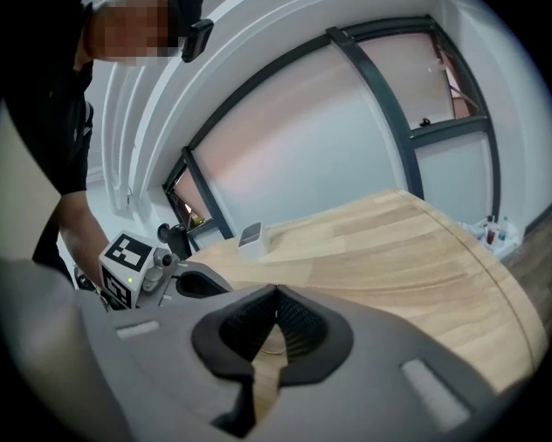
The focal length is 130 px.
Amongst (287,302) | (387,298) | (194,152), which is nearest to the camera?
(287,302)

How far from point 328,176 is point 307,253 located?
72.8cm

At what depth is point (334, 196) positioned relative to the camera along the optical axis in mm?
907

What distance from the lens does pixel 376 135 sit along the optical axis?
0.629 meters

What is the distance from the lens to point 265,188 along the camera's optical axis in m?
1.099

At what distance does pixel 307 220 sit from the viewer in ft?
1.849

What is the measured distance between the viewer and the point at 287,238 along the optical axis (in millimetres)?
486

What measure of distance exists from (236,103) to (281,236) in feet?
3.802

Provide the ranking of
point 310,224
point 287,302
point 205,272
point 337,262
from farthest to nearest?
1. point 310,224
2. point 337,262
3. point 205,272
4. point 287,302

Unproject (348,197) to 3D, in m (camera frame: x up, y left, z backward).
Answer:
(0.166, -0.517, -0.869)

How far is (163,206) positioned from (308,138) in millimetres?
2126

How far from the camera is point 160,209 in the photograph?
1.590 meters

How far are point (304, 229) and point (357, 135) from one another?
0.741m

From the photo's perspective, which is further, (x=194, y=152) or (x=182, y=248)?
(x=194, y=152)

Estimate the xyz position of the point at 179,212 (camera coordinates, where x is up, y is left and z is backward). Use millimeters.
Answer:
(127, 1500, -1783)

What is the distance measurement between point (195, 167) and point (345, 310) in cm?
162.9

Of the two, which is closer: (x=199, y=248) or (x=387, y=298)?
(x=387, y=298)

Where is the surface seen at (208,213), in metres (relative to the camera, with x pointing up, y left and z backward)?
(0.101, 0.930, -1.694)

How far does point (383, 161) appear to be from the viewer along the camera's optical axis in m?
0.672

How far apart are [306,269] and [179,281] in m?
0.239

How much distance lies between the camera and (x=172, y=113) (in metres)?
0.743

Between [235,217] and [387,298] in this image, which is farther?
[235,217]

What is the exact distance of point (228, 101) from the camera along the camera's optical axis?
2.755 ft
